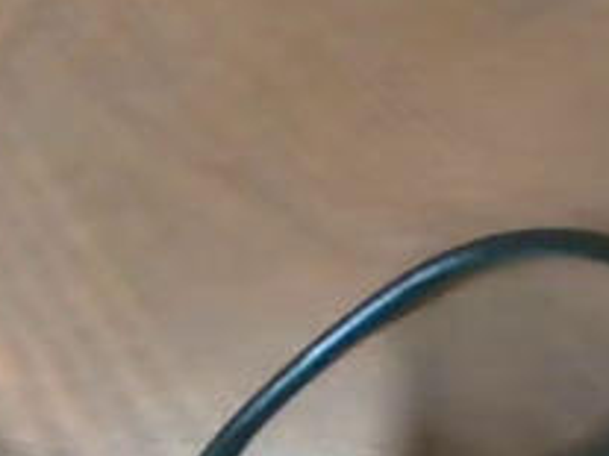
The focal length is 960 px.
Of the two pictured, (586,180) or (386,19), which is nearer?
(586,180)

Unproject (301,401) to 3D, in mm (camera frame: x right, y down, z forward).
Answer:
(0, 33, 181)

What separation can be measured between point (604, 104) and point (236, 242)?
0.08m

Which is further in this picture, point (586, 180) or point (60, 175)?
point (60, 175)

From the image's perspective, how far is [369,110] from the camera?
0.20 metres

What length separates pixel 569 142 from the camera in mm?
184

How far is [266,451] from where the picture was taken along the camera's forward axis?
0.18 metres

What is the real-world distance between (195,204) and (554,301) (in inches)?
2.99

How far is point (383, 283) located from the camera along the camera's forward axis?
0.18 meters

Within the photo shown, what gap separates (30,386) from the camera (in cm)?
19.7

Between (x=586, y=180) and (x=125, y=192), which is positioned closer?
(x=586, y=180)

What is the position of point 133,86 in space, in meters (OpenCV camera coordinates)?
(-0.038, -0.032, 0.215)

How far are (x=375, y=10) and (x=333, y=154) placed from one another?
0.03 m

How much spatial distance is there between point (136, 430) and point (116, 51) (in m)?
0.09

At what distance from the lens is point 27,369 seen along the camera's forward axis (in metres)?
0.20

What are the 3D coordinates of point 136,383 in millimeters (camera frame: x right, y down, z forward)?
(-33, 31, 191)

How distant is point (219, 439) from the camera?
18.3 centimetres

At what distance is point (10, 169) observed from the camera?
21.6 cm

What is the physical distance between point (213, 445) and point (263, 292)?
0.03m

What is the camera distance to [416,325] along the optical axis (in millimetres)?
180

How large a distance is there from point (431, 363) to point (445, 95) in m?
0.06
